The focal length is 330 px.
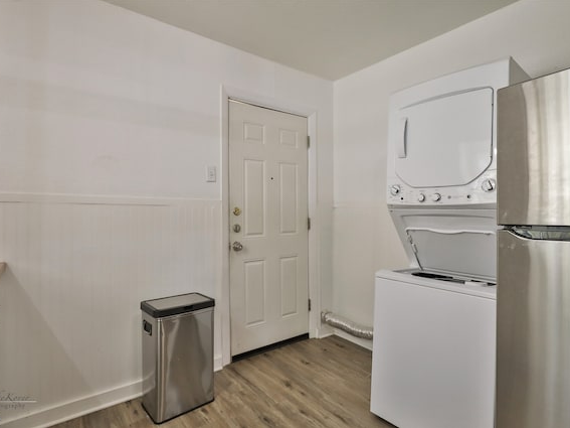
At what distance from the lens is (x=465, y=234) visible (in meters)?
1.72

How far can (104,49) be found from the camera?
1.98 metres

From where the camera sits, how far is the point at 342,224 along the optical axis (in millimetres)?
3138

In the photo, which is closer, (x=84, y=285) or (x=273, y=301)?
(x=84, y=285)

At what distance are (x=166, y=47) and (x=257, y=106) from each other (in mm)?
811

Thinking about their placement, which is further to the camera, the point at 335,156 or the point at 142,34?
the point at 335,156

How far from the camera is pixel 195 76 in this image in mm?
2357

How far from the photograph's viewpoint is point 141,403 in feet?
6.62

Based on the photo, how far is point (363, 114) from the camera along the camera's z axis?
2.97 metres

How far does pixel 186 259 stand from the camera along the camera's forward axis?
230 cm

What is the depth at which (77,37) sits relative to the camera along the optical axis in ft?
6.21

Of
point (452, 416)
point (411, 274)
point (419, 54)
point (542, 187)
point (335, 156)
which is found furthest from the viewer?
point (335, 156)

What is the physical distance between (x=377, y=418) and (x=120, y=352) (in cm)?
159

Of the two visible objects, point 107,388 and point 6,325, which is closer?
point 6,325

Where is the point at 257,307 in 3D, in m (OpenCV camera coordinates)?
(-0.23, 0.78, 2.76)

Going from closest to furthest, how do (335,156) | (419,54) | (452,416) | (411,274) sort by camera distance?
(452,416), (411,274), (419,54), (335,156)

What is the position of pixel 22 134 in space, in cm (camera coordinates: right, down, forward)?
(-140, -42, 173)

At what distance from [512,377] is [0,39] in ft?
9.12

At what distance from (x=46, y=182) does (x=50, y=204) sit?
0.12m

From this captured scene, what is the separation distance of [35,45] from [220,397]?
2.31 meters

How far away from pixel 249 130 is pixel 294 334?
1825mm

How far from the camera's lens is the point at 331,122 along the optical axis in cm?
323

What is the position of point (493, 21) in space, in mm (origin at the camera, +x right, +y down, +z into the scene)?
(1332, -1231, 2173)
